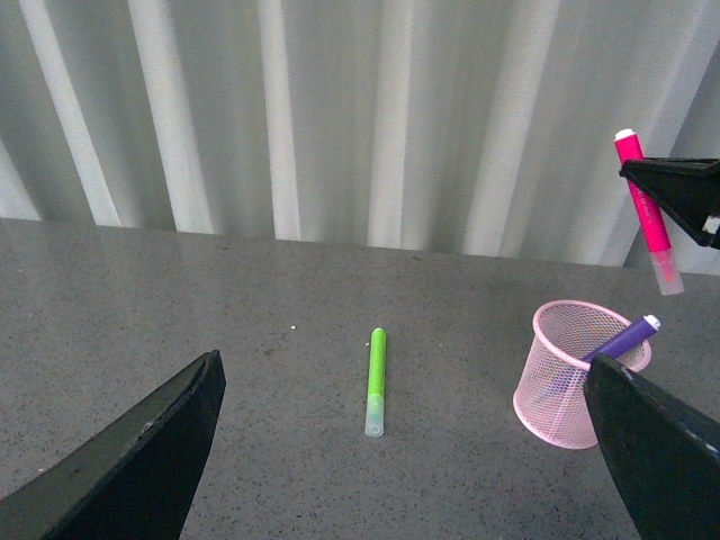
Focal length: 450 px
**Work out how far point (584, 205) is from the camera's viewpoint. Give it in inches.**
Approximately 25.4 in

**What's the depth of point (37, 341) in this frame? Give it in inches.**
Approximately 18.5 in

**Depth of point (217, 515) from the viewer? Give it in inches.**
Approximately 12.6 in

**I'd like the distance from the camera to point (359, 413). Give it in inches.**
Approximately 16.0 in

**depth from camera for point (460, 456)
Give it in inches.**
Approximately 14.7 in

